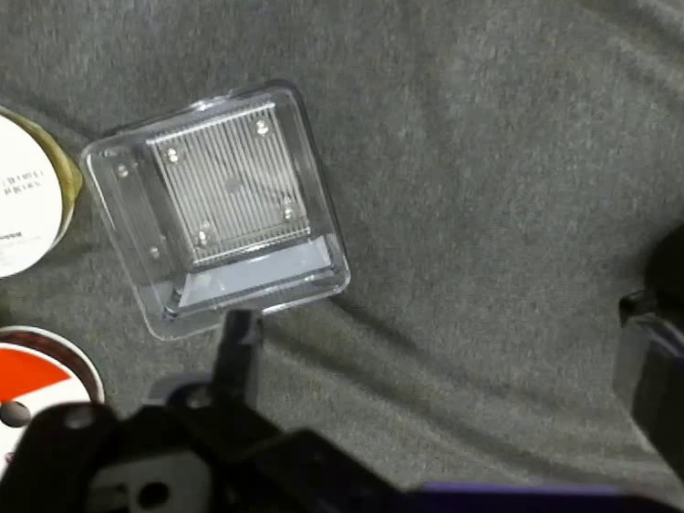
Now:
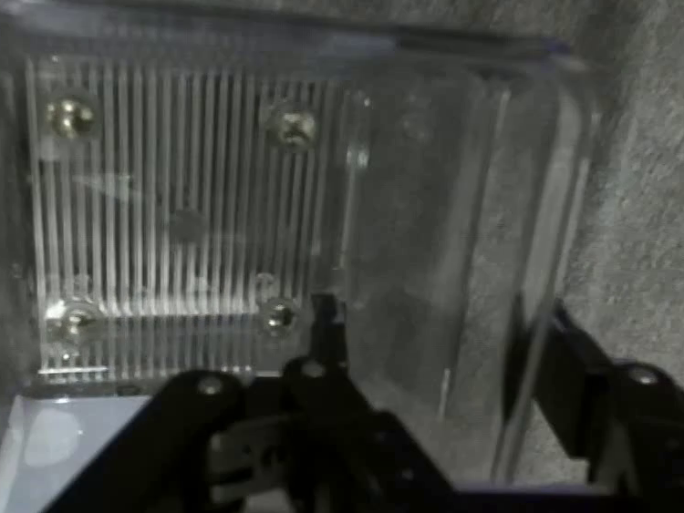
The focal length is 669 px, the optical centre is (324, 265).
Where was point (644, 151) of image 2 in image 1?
[474, 68]
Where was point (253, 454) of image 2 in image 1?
on the gripper
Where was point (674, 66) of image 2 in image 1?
[469, 17]
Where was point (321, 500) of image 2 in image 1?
on the gripper
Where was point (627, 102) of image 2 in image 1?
[450, 47]
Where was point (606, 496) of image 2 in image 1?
on the gripper
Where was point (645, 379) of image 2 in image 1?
on the gripper
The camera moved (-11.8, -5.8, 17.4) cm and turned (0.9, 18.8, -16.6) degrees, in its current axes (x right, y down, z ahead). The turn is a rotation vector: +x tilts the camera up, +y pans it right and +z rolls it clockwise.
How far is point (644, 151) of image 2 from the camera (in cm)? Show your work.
Match in image 1: (474, 68)
Lens distortion: small
With the camera's turn undone = (474, 68) rotated by (-0.9, -18.8, 16.6) degrees = (301, 103)
Disparity in x = 301 - 644 = -343 px
Pixels from centre = 301 - 324 = -23 px
Depth = (focal length * move right - pixels from centre * move ahead) / disparity = (669 * (-11.8) - (-23) * 17.4) / (-343) = (-7894.2 - (-400.2)) / (-343) = -7494 / (-343) = 21.8 cm
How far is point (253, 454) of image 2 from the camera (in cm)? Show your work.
Match in image 1: it moves with the camera, so can't triangulate
Depth by eye ~ 11.5 cm
